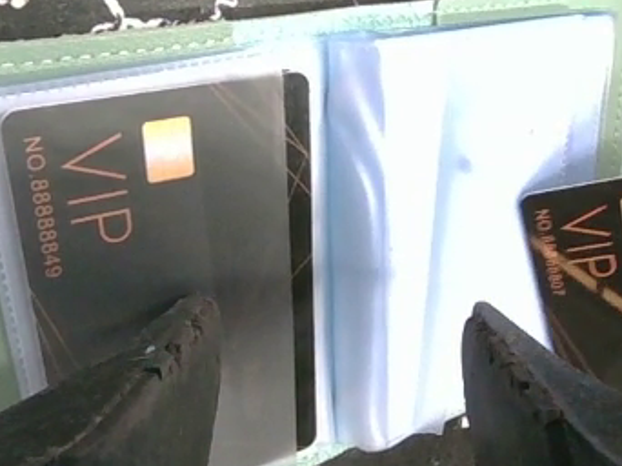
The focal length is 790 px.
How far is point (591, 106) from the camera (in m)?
0.183
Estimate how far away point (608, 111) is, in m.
0.189
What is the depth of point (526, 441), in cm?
9.4
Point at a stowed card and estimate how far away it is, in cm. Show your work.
Position in the image: (157, 190)
Endpoints: (31, 305), (293, 270)
Size in pixels = √((293 - 31)² + (305 - 270)²) = 264 px
Real size ≈ 4.8 cm
Depth = focal length × real size / size in pixels = 790 × 4.8 / 264 = 14.4 cm
